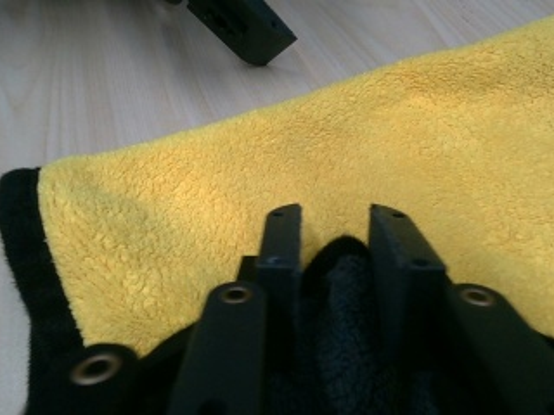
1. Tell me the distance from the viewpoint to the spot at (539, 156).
About 12.6 cm
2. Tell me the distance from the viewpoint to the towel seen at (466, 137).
About 13.3 cm
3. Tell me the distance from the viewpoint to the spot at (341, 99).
About 13.6 cm
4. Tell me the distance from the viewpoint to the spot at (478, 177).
About 12.4 cm
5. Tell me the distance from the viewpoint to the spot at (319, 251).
About 9.8 cm
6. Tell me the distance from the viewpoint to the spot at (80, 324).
About 9.1 cm
